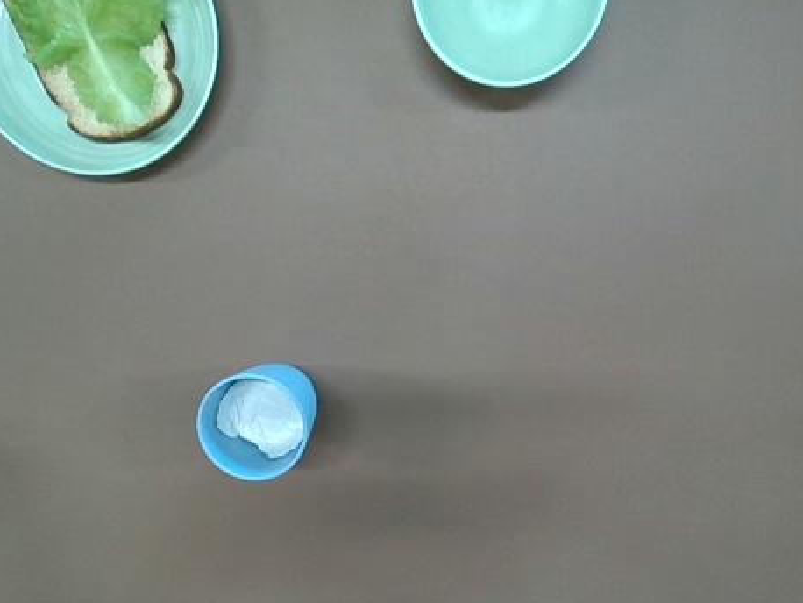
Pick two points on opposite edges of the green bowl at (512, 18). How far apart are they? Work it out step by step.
Real span ~ 12.6 cm
Opposite edges: (418, 27), (598, 27)
Span in pixels = 598 - 418 = 180 px
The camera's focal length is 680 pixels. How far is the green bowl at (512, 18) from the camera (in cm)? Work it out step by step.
Depth = focal length * real span / span in pixels = 680 * 12.6 / 180 = 47.6 cm
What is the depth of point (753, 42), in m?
0.51
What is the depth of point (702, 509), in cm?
60.0
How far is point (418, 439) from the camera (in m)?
0.59
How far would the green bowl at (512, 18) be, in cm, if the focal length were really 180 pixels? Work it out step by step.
Depth = focal length * real span / span in pixels = 180 * 12.6 / 180 = 12.6 cm
